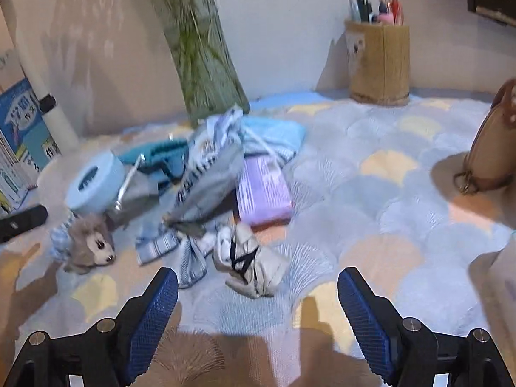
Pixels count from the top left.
Toward which side of the frame must the printed grey cloth at [206, 178] be moved to get to the pen holder at [378, 60]? Say left or right. -> right
The grey plush animal stays where it is. Does the white paper roll need to move up or down in the image to get there? -> down
If the printed grey cloth at [206, 178] stays put, does the pen holder at [378, 60] need a nudge closer to the camera or farther from the camera to meet it? -> closer
quick one: does the pen holder at [378, 60] move right or left to get to the teal towel at [159, 158]? -> left
